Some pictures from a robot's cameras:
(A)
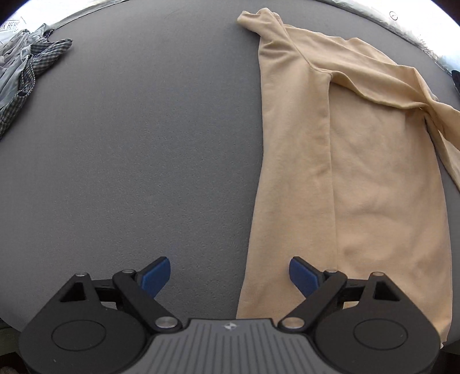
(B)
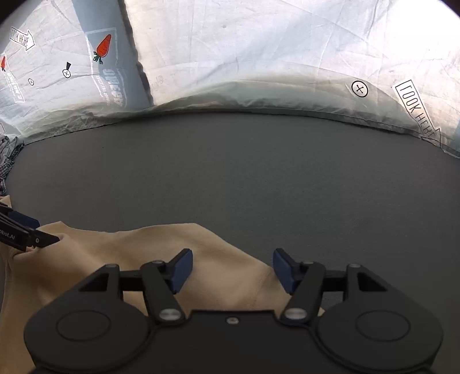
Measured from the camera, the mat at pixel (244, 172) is 24.1 centimetres away.
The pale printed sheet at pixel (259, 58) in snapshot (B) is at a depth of 26.1 centimetres.
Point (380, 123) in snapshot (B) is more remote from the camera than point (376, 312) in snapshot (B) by 22.1 centimetres.
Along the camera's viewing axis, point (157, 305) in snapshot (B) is 5.8 centimetres out.
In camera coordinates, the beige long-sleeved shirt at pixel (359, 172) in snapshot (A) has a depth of 17.6 centimetres.
